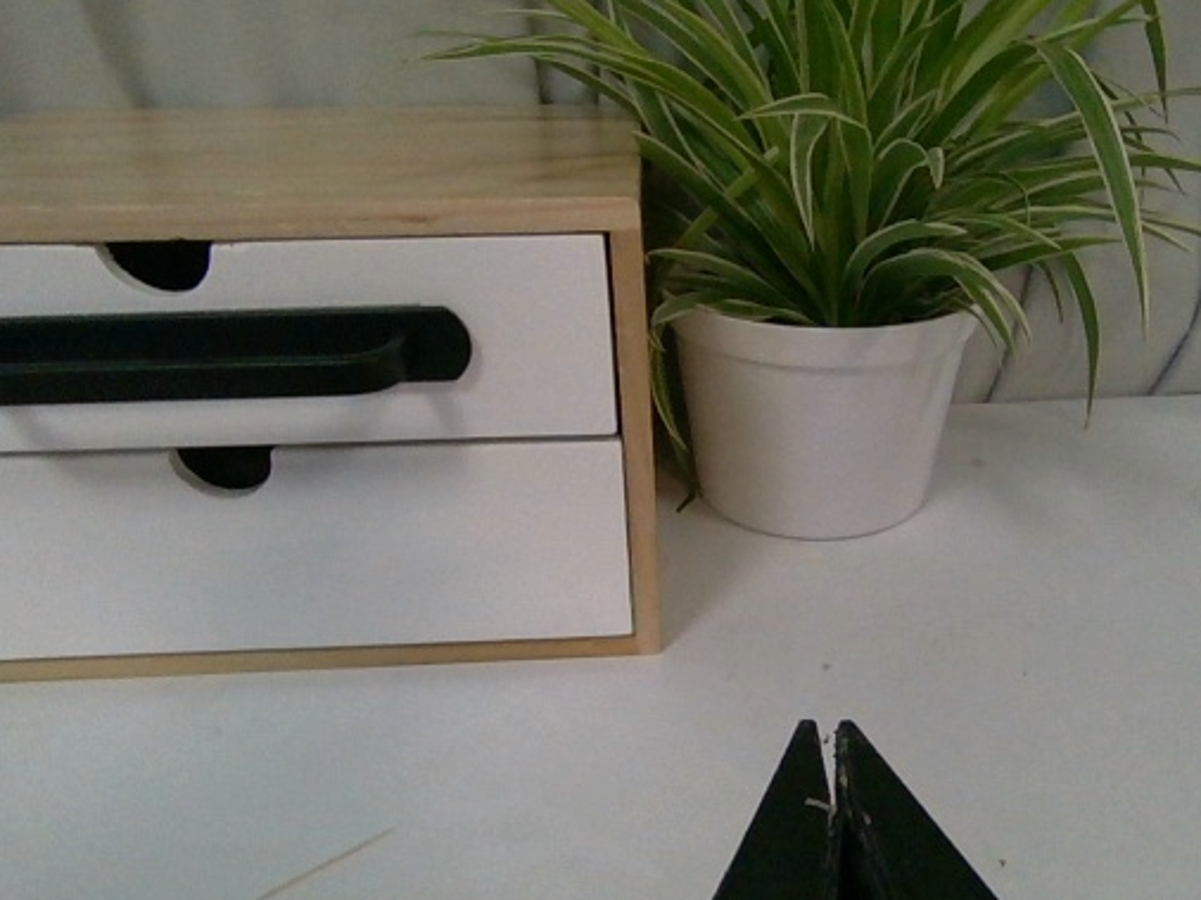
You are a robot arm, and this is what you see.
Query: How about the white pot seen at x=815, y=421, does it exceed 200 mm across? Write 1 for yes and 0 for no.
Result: 0
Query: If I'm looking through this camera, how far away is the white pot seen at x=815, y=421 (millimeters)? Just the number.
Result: 487
